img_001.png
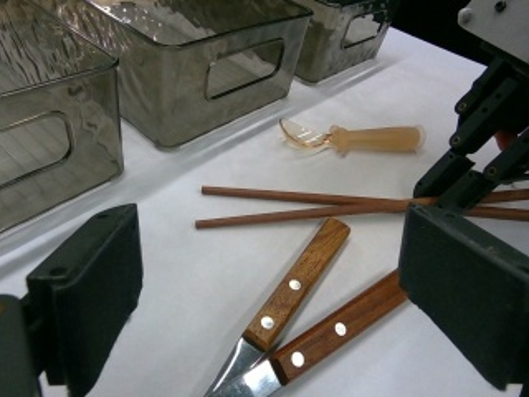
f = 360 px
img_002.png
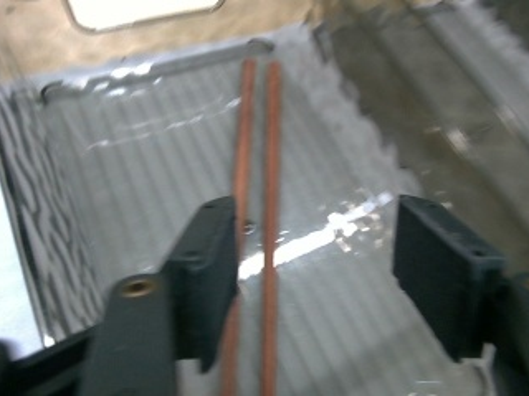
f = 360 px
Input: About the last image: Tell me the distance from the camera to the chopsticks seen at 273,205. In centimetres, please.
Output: 19.9
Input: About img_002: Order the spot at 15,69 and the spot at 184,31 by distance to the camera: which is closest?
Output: spot at 15,69
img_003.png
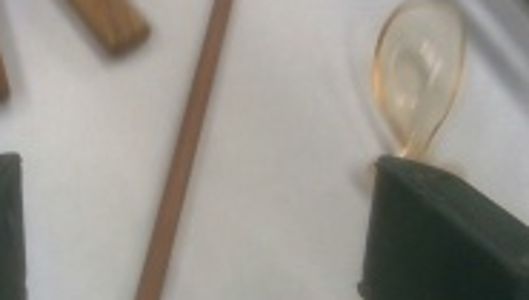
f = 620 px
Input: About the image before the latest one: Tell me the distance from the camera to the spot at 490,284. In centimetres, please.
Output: 6.7
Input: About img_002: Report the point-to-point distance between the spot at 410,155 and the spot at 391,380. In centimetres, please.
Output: 13.2
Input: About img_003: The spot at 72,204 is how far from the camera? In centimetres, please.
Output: 18.1
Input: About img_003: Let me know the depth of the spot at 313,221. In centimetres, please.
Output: 19.4
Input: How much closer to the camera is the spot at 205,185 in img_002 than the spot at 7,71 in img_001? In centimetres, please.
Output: 8.0
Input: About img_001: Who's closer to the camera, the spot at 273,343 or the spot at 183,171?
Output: spot at 273,343
